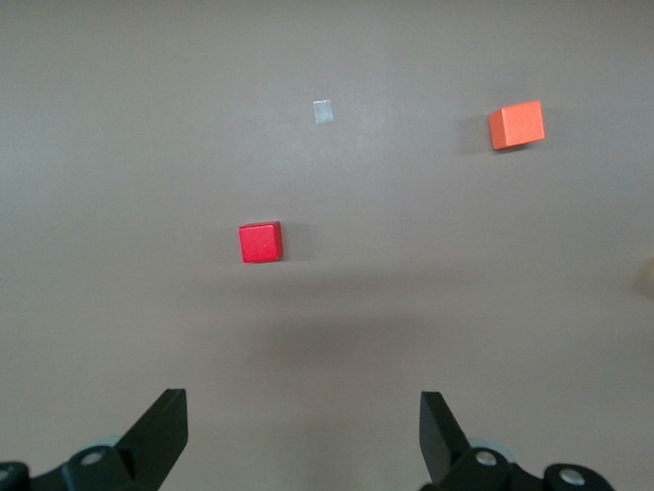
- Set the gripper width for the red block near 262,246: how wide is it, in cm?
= 5.5
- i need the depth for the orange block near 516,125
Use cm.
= 50.4
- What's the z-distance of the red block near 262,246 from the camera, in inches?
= 21.1
